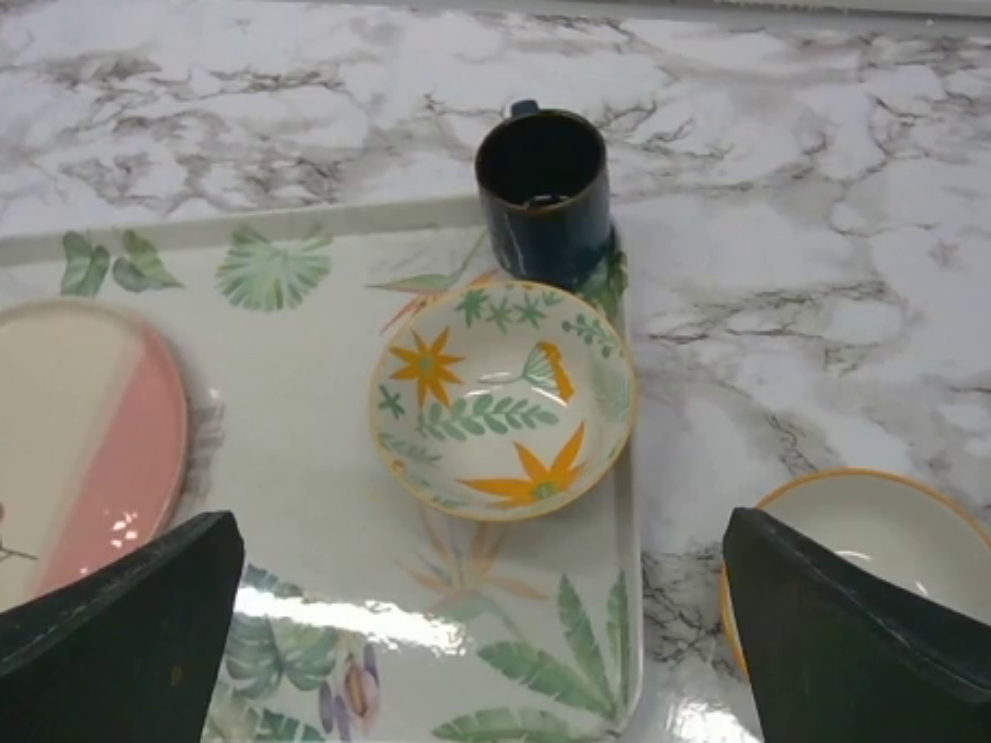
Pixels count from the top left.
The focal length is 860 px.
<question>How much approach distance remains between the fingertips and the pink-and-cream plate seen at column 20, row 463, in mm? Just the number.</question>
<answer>202</answer>
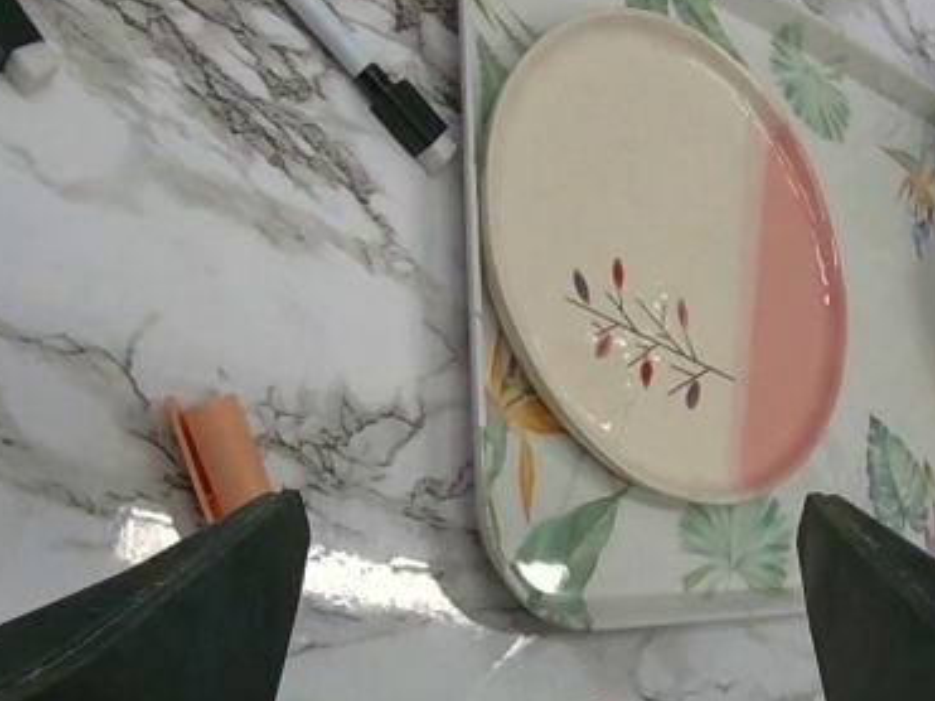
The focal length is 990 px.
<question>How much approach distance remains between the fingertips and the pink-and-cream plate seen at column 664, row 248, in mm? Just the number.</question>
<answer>227</answer>
